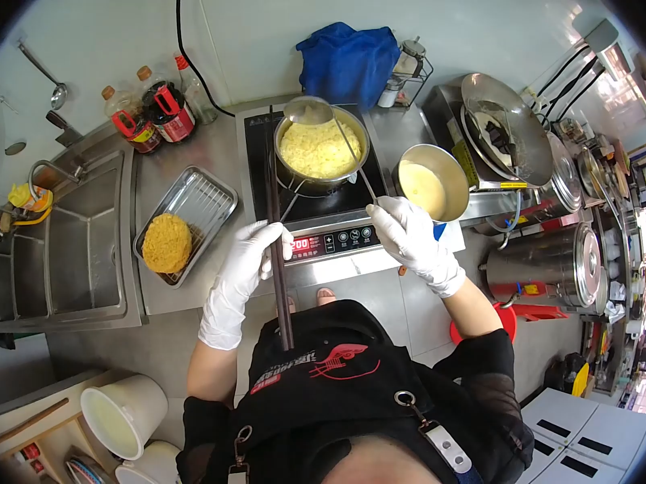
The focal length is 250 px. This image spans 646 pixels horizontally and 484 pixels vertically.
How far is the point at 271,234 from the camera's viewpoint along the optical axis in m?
0.307

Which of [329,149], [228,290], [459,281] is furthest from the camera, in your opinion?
[329,149]

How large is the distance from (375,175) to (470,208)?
55.0 centimetres

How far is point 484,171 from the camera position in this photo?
688mm

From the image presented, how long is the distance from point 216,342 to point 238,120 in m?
0.525

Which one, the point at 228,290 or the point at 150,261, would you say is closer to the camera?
the point at 228,290

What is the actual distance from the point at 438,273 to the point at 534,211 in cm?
107.9

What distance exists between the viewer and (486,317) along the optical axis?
0.317 meters

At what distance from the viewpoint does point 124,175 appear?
0.580 meters

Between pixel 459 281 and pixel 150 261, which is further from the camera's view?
pixel 150 261

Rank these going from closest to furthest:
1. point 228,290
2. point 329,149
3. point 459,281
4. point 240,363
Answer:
point 228,290
point 459,281
point 329,149
point 240,363

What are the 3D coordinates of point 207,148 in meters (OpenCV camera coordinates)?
(-0.395, -0.326, 0.743)

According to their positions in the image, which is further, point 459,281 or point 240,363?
point 240,363

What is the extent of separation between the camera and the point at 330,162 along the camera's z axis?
47.6 cm

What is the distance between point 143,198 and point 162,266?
52.8 centimetres

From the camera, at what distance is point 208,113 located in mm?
643

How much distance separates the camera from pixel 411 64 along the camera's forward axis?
1.820 ft

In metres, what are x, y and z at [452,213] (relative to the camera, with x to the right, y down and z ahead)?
(0.354, -0.083, 0.614)

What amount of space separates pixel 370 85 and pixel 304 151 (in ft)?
1.030

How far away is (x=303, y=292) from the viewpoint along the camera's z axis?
4.395 feet

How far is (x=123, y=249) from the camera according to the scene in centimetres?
54.1

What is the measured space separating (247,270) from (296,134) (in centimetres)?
31.1

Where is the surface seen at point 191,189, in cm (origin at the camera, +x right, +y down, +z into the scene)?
(-36.5, -15.1, 61.2)
